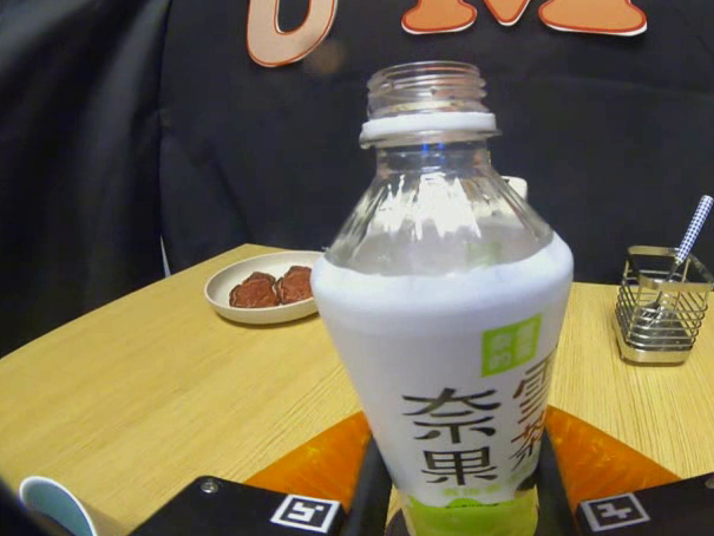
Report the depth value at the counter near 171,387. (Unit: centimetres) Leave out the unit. 33.0
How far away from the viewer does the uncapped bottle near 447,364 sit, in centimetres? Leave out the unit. 6.9
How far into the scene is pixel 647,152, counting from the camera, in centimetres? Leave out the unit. 35.3
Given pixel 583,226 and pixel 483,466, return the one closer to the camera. pixel 483,466
